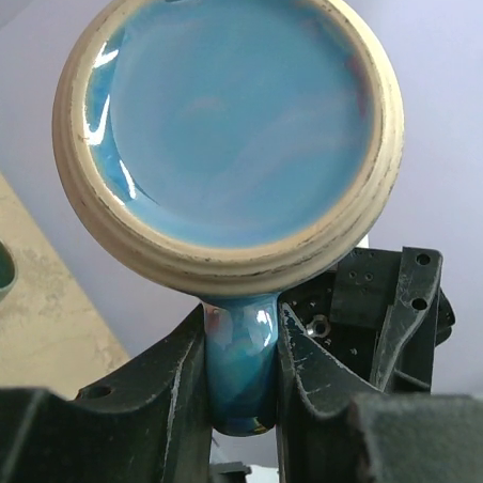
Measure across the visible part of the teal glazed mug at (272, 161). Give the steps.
Actual size ≈ 7.5 cm
Opposite edges: (119, 260), (396, 82)
Apparent size = sqrt((396 - 119)^2 + (260 - 82)^2) = 329 px
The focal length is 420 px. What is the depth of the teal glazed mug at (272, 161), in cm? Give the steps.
Distance = focal length * actual size / apparent size = 420 * 7.5 / 329 = 9.6 cm
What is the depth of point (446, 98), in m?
0.665
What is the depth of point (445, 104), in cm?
66.6
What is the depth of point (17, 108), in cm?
72.8
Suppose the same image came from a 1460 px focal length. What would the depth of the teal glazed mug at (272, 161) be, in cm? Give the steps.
Distance = focal length * actual size / apparent size = 1460 * 7.5 / 329 = 33.3 cm
